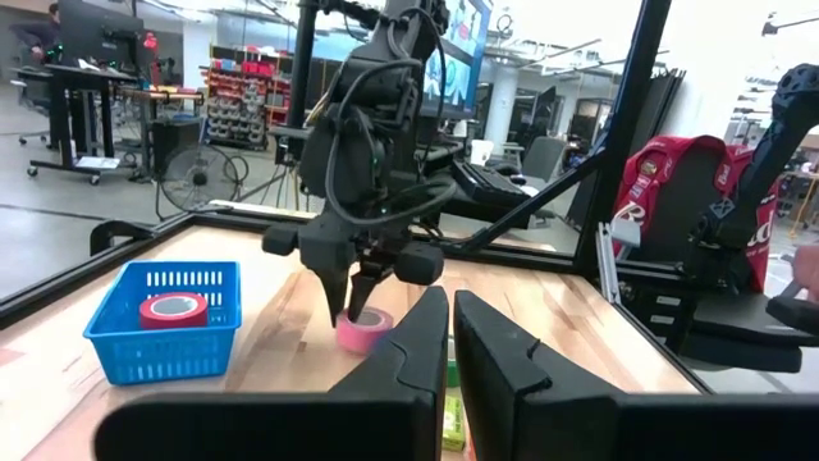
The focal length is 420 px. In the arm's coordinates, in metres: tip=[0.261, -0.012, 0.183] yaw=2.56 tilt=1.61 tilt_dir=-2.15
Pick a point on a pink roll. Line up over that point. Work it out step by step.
Pink roll: pixel (360, 334)
Going straight down, the gripper lands: below the picture
Gap right in the picture ≈ -0.042 m
Gap up in the picture ≈ 0.305 m
Picture right, in the arm's axes = (cos(yaw), sin(yaw)) = (cos(2.56), sin(2.56)) = (-0.836, 0.549)
Picture up, in the arm's axes = (-sin(yaw), cos(yaw)) = (-0.549, -0.836)
Move = gap right × picture right + gap up × picture up = -0.042 × (-0.836, 0.549) + 0.305 × (-0.549, -0.836) = (-0.132, -0.278) m
New position = tip + move = (0.261, -0.012) + (-0.132, -0.278) = (0.129, -0.290) m
Length of the move = √((-0.132)² + (-0.278)²) = 0.308 m
Already lined up (within 0.02 m)? 0.308 ≥ 0.02, so no
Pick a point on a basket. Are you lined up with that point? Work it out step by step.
Basket: pixel (143, 356)
Going straight down, the gripper lands: below the picture
Gap right in the picture ≈ -0.221 m
Gap up in the picture ≈ 0.209 m
Picture right, in the arm's axes = (cos(yaw), sin(yaw)) = (cos(2.56), sin(2.56)) = (-0.836, 0.549)
Picture up, in the arm's axes = (-sin(yaw), cos(yaw)) = (-0.549, -0.836)
Move = gap right × picture right + gap up × picture up = -0.221 × (-0.836, 0.549) + 0.209 × (-0.549, -0.836) = (0.070, -0.296) m
New position = tip + move = (0.261, -0.012) + (0.070, -0.296) = (0.331, -0.308) m
Length of the move = √(0.070² + (-0.296)²) = 0.304 m
Lined up (within 0.02 m)? 0.304 ≥ 0.02, so no
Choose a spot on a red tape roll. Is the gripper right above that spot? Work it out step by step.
Red tape roll: pixel (172, 309)
Going straight down, the gripper lands: below the picture
Gap right in the picture ≈ -0.244 m
Gap up in the picture ≈ 0.294 m
Picture right, in the arm's axes = (cos(yaw), sin(yaw)) = (cos(2.56), sin(2.56)) = (-0.836, 0.549)
Picture up, in the arm's axes = (-sin(yaw), cos(yaw)) = (-0.549, -0.836)
Move = gap right × picture right + gap up × picture up = -0.244 × (-0.836, 0.549) + 0.294 × (-0.549, -0.836) = (0.043, -0.380) m
New position = tip + move = (0.261, -0.012) + (0.043, -0.380) = (0.304, -0.392) m
Length of the move = √(0.043² + (-0.380)²) = 0.382 m
Lined up (within 0.02 m)? 0.382 ≥ 0.02, so no
